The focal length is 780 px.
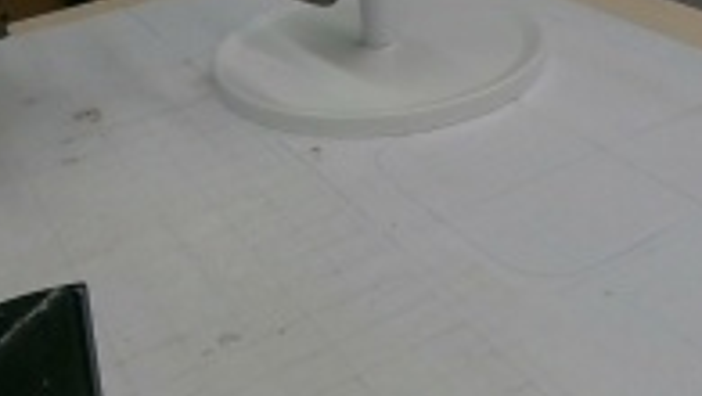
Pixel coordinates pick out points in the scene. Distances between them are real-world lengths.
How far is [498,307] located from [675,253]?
8.0cm

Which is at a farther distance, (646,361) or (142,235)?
(142,235)

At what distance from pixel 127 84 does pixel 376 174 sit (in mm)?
206

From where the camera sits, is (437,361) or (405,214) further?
(405,214)

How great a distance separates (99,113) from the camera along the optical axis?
1.587 ft

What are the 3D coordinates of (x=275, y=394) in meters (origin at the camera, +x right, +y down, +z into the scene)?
(-0.027, 0.070, 0.274)

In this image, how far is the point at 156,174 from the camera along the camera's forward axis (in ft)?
1.364

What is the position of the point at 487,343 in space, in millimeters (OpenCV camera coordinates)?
(51, 54, 283)

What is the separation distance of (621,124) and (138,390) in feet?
0.902

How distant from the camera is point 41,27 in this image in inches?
26.55

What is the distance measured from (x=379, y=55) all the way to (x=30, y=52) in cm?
26.2

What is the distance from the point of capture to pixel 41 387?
7.5 centimetres

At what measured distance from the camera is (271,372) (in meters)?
0.284

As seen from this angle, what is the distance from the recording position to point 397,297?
0.311 m

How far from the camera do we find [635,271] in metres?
0.308

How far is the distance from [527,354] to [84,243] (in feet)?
0.696

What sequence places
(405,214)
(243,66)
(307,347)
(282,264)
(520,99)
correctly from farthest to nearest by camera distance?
(243,66), (520,99), (405,214), (282,264), (307,347)

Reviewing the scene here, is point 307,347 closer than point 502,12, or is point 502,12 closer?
point 307,347

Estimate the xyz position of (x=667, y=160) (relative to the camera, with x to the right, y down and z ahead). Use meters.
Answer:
(0.154, -0.018, 0.375)

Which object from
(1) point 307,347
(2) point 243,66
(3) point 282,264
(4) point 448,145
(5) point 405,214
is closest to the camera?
(1) point 307,347

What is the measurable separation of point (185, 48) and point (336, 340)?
0.323 metres

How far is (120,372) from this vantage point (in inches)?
11.53

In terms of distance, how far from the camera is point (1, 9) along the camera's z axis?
5.274 feet
